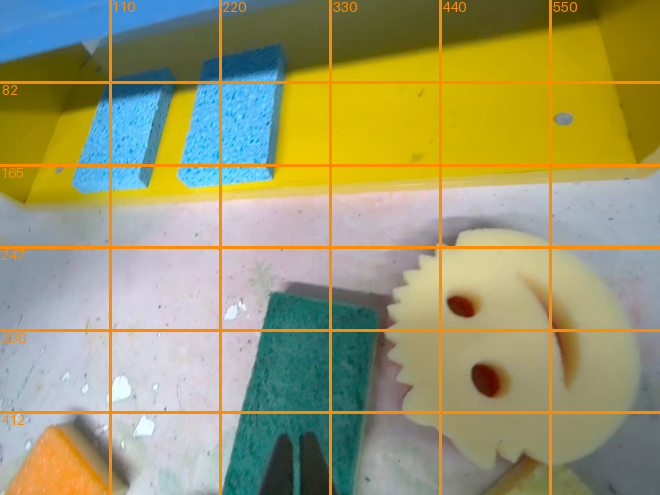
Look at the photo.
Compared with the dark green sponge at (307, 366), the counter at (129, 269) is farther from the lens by 6.8 centimetres.
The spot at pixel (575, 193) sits 21.9 centimetres from the camera.
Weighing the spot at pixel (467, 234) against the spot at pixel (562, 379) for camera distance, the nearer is the spot at pixel (562, 379).
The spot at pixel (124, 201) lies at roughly 27.2 centimetres from the camera.
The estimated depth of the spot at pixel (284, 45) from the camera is 29.7 centimetres.
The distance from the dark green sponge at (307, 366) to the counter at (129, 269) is 17.8 centimetres.
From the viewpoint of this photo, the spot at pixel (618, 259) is 20.0 centimetres away.
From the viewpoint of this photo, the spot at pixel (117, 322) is 23.0 centimetres away.
